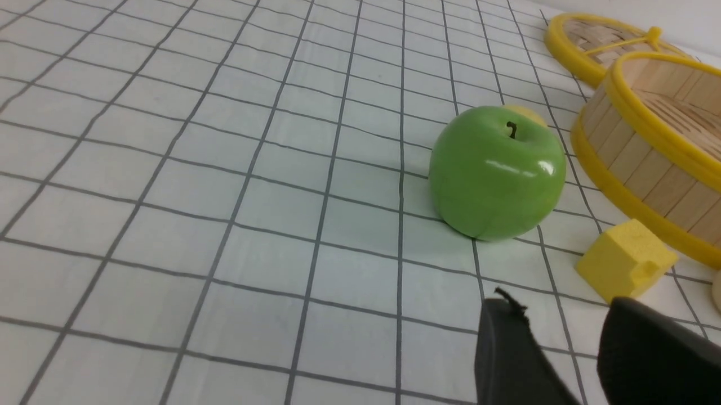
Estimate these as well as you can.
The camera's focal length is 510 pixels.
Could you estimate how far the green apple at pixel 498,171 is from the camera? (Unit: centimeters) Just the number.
28

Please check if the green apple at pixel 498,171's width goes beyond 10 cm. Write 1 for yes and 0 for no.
0

